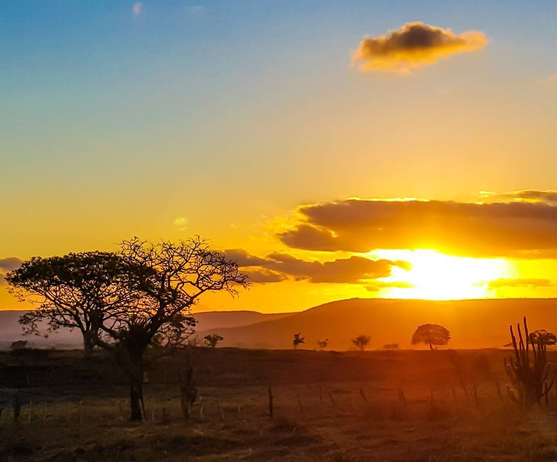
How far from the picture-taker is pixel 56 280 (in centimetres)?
5719

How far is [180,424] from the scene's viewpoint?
3077cm

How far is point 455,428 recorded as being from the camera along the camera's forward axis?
26281 mm

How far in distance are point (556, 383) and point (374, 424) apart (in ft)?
66.4

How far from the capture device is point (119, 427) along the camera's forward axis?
3061cm

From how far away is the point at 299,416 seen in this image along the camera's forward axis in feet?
106

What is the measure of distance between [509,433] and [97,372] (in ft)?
142

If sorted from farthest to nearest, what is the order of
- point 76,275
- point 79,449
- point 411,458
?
point 76,275
point 79,449
point 411,458

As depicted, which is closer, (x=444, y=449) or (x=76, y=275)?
(x=444, y=449)

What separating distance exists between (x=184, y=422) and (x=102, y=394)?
2294 centimetres

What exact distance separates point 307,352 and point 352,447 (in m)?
55.8

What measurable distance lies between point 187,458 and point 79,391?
33508 mm

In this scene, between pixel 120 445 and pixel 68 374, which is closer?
pixel 120 445

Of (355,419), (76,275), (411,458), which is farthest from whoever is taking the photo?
(76,275)

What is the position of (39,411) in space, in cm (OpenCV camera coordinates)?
(-1353, 1020, 3894)

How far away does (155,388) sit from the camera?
54531 mm

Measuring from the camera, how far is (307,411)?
1363 inches

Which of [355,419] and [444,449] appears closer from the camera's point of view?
[444,449]

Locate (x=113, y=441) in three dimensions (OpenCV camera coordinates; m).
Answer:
(-6.11, 7.76, 25.42)

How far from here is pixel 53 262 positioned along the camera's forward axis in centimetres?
5903

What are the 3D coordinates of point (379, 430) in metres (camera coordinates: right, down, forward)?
(3.91, 7.72, 26.66)

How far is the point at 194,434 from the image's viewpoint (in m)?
26.6

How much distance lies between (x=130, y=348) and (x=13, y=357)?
3749 centimetres
